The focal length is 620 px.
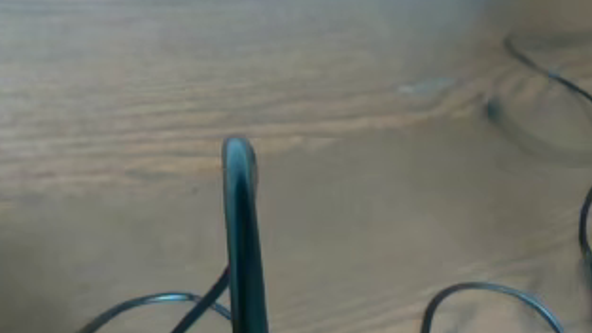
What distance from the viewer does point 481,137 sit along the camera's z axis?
648 mm

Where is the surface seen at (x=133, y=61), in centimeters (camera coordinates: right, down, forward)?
(-14.4, -9.3, 53.5)

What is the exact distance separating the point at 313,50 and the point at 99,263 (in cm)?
32.5

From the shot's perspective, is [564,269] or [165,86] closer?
[165,86]

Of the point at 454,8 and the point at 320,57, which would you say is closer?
the point at 320,57

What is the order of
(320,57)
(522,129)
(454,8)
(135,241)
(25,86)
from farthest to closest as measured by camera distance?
(454,8), (522,129), (320,57), (25,86), (135,241)

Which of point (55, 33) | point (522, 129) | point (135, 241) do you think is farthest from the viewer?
point (522, 129)

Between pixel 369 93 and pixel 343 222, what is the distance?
165 millimetres

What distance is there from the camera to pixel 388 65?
0.664 meters

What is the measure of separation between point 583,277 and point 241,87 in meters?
0.360

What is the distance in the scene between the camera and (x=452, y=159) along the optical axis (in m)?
0.612

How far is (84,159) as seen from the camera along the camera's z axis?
1.504 feet

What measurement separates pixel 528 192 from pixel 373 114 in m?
0.173

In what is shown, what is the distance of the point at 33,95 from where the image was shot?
0.475 m

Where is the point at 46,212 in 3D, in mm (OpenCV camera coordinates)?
(-177, 33, 422)

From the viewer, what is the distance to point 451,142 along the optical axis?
24.67 inches

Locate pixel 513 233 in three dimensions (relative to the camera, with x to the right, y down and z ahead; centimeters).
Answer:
(20.0, 6.2, 58.3)

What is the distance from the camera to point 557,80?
2.522 feet

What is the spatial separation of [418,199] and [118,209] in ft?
0.881

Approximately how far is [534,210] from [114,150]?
401 mm

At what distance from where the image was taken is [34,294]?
15.20 inches

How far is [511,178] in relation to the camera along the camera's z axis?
627 mm

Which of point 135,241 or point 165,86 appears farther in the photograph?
point 165,86
